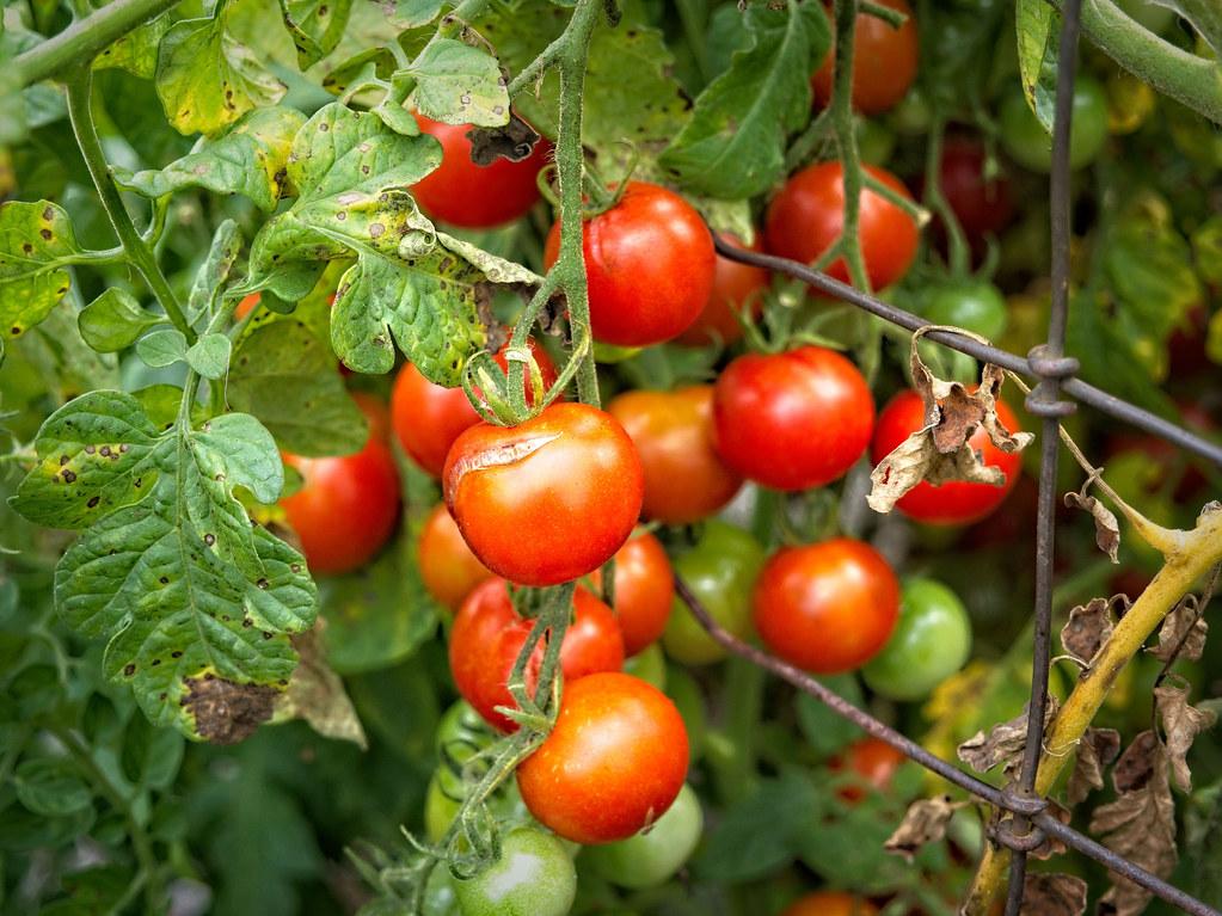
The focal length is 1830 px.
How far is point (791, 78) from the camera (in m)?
0.61
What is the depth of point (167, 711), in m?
0.53
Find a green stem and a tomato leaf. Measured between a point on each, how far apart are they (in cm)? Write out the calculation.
Green stem: at (116, 201), depth ≈ 51.9 cm
Tomato leaf: at (229, 161), depth ≈ 51.1 cm
Offset in the image plane ≈ 3.5 cm
Depth offset = 51.9 - 51.1 = 0.8 cm
Total distance = √(offset in the image plane² + depth offset²) = √(3.5² + 0.8²) = 3.6 cm
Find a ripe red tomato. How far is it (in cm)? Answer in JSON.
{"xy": [545, 493], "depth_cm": 49.0}
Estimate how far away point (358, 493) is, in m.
0.73
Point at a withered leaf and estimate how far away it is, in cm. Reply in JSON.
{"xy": [1180, 729], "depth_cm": 53.7}
